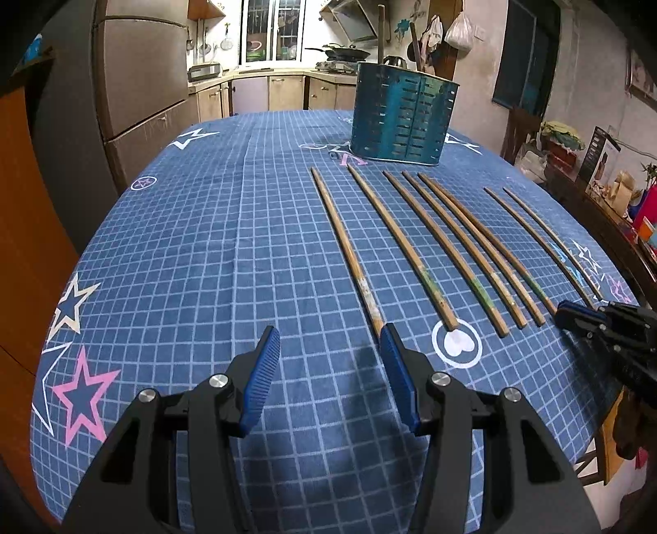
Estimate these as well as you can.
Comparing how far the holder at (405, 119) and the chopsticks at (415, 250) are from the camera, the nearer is the chopsticks.
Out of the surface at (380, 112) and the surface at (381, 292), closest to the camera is the surface at (381, 292).
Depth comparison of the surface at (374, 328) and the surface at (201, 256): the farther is the surface at (201, 256).
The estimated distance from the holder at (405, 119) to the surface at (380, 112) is 4cm.
